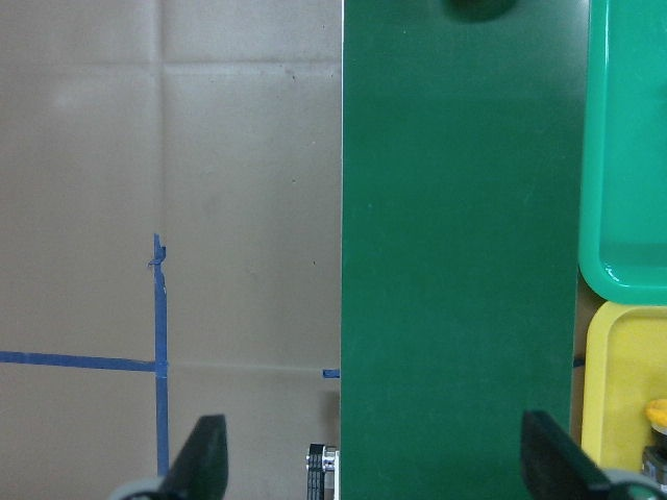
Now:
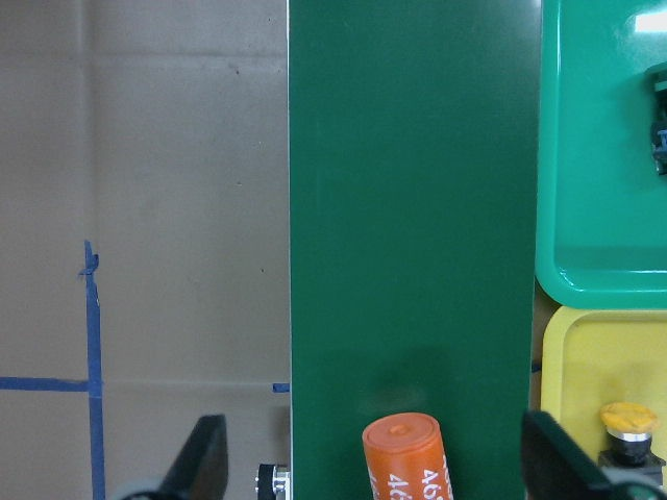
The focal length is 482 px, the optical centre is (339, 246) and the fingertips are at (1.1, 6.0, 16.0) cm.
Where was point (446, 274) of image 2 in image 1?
[490, 272]
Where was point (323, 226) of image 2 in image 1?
[372, 223]
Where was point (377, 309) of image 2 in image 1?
[423, 305]
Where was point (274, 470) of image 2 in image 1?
[324, 449]
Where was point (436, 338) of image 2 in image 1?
[479, 334]
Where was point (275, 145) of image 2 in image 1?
[327, 145]
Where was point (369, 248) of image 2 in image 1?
[415, 247]
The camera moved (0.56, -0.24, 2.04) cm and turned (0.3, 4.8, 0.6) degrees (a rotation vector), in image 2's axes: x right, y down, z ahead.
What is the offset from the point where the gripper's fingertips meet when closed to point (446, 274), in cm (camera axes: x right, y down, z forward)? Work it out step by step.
Match in image 1: (490, 272)
Lens distortion: small
Without the rotation = (490, 272) rotated by (-0.3, -4.8, -0.6) degrees = (447, 273)
Shift in x = 447 − 446 = 1 px, too small to triangulate
Estimated depth ≈ 29.1 cm
Right of the camera = (x − centre x) × depth ÷ focal length = (446 − 339) × 29.1 ÷ 482 = 6.5 cm
Down from the camera = (y − centre y) × depth ÷ focal length = (274 − 246) × 29.1 ÷ 482 = 1.7 cm
From the fingertips = (right, down, depth) − fingertips = (6.5, 1.7, 29.1) − (1.1, 6.0, 16.0) = (5.4, -4.3, 13.1) cm
Is that point where the fingertips would close? no
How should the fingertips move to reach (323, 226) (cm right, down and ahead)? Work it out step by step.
Match in image 1: (372, 223)
Lens distortion: small
Without the rotation = (372, 223) rotated by (-0.3, -4.8, -0.6) degrees = (331, 225)
Shift in x = 331 − 323 = 8 px, too small to triangulate
Estimated depth ≈ 28.8 cm
Right of the camera = (x − centre x) × depth ÷ focal length = (323 − 339) × 28.8 ÷ 482 = -1.0 cm
Down from the camera = (y − centre y) × depth ÷ focal length = (226 − 246) × 28.8 ÷ 482 = -1.2 cm
From the fingertips = (right, down, depth) − fingertips = (-1.0, -1.2, 28.8) − (1.1, 6.0, 16.0) = (-2.1, -7.2, 12.8) cm
Is that point where the fingertips would close? no
